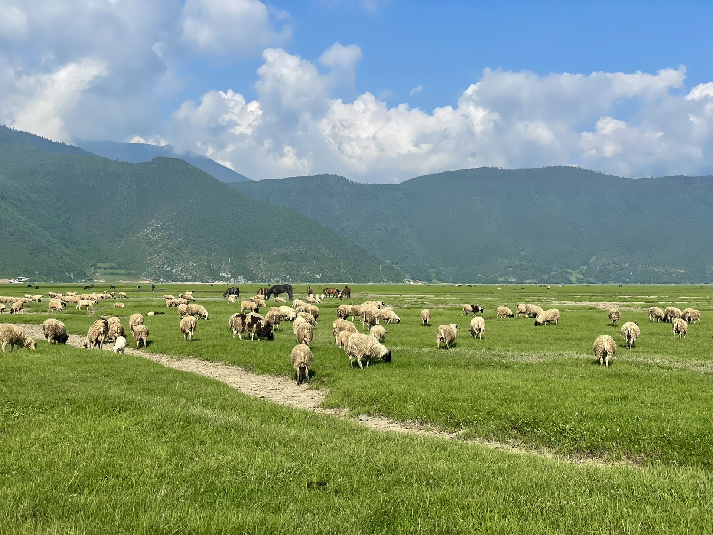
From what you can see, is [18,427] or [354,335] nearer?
[18,427]

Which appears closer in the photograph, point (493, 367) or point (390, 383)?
point (390, 383)

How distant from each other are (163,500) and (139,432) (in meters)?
3.64

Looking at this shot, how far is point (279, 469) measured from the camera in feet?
25.0

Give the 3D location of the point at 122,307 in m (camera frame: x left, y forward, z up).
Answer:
(29.13, 52.34, -4.93)

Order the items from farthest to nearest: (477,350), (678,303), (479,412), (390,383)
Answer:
(678,303)
(477,350)
(390,383)
(479,412)

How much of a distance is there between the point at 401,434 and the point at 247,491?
17.5 ft

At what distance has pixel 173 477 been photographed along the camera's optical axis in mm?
7145

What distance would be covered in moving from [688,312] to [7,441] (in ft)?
152

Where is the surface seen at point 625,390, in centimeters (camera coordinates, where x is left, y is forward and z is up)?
(-883, 1381, -404)

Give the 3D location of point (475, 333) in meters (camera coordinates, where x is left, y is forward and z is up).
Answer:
(-8.37, 29.44, -4.62)

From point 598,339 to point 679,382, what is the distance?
4464 mm

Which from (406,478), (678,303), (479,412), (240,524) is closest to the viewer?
(240,524)

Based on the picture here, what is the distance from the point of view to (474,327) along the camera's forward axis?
2969 cm

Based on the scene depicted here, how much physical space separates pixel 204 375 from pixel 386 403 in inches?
353

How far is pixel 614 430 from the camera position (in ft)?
36.0

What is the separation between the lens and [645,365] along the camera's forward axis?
1788cm

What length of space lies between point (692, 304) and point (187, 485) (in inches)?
3240

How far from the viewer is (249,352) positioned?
22750 millimetres

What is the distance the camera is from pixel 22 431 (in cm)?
916

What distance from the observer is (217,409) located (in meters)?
12.0

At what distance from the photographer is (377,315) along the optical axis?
34656 mm
